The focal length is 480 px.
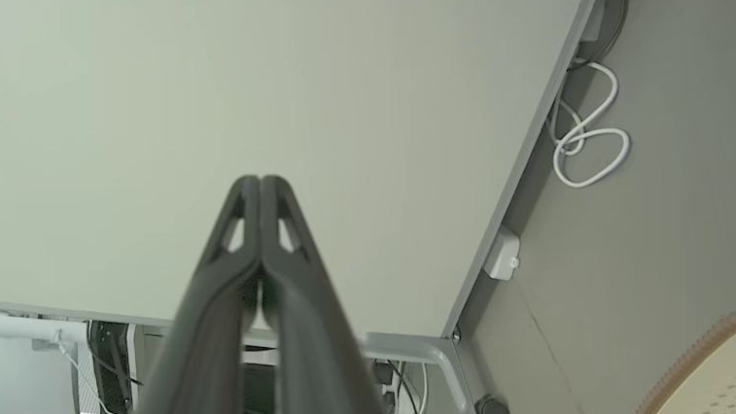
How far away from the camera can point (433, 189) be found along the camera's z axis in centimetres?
86.6

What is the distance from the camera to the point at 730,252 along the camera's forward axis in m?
0.589

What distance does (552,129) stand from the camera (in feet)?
2.898

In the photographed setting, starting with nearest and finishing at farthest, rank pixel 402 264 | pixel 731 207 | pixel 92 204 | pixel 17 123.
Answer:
pixel 731 207 → pixel 17 123 → pixel 92 204 → pixel 402 264

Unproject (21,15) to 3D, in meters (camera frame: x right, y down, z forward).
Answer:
(-0.485, -0.271, 0.565)

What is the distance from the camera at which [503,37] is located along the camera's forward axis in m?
0.725

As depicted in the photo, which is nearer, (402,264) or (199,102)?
(199,102)

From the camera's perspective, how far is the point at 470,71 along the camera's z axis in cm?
74.8

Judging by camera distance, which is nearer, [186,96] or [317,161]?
[186,96]

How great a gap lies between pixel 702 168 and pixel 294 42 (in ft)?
1.732

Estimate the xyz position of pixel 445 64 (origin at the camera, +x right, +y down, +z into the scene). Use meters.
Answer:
(0.114, -0.215, 0.733)

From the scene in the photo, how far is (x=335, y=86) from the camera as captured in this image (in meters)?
0.721

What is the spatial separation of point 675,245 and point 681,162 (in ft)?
0.332

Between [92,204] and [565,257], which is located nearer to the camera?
[92,204]

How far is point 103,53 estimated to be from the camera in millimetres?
621

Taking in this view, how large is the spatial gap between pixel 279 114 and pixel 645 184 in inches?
20.18

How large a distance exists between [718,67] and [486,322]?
2.110 feet

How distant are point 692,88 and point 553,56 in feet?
0.600

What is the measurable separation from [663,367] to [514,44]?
461 millimetres

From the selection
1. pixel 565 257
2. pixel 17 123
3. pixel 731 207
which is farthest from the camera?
pixel 565 257

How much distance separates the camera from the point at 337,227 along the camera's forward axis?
2.890ft

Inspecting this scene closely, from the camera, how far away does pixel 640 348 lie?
0.699 m

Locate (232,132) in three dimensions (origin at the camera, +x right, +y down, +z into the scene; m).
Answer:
(-0.216, -0.120, 0.734)
